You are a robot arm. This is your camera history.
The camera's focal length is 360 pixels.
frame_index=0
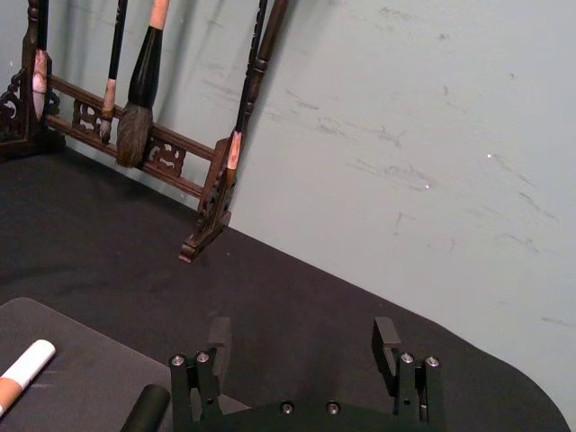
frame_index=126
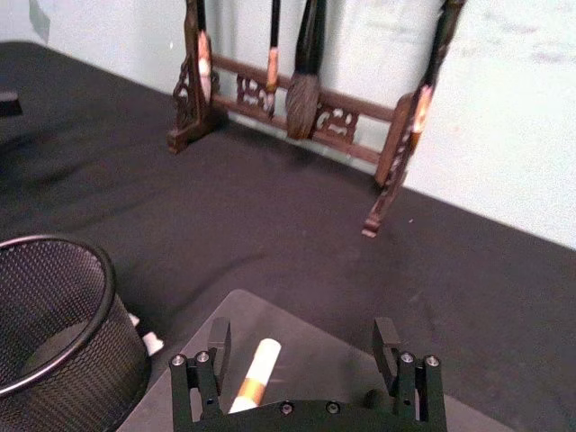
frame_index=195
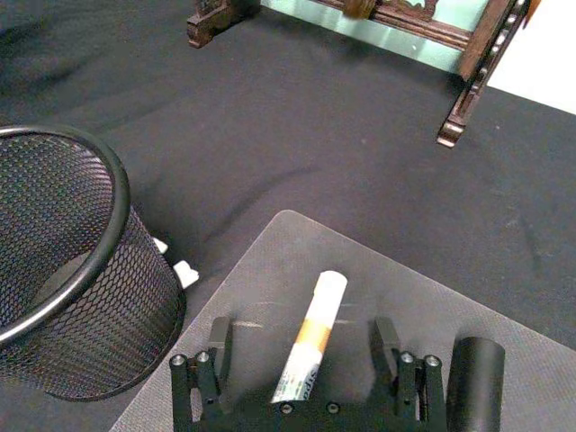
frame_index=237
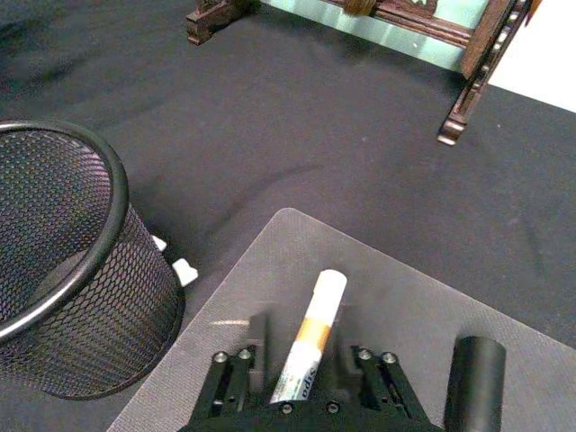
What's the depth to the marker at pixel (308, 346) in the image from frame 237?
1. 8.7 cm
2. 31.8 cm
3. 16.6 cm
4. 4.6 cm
3
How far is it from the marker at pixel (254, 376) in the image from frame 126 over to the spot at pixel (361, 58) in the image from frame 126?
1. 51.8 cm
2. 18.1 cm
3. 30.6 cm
3
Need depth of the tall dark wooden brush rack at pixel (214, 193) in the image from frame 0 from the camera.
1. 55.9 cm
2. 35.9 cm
2
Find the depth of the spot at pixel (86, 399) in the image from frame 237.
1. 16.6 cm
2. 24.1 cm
1
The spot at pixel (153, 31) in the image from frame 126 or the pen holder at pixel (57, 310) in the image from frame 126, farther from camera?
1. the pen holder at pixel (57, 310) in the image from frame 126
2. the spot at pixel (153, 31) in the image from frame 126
2
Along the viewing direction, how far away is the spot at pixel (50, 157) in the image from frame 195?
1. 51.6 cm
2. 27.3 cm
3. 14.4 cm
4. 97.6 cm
3
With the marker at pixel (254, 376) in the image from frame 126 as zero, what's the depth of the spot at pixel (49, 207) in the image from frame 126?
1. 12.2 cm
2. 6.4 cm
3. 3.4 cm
1
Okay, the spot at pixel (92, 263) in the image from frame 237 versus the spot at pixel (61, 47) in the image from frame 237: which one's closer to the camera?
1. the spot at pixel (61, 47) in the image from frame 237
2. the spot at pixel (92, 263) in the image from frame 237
2
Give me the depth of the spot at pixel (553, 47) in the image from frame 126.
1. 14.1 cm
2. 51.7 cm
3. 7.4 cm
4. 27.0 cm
4
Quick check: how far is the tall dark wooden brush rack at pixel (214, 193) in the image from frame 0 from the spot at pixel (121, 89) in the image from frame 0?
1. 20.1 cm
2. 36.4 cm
1
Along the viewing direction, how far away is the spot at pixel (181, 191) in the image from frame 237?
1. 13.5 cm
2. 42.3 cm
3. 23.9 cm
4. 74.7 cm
3
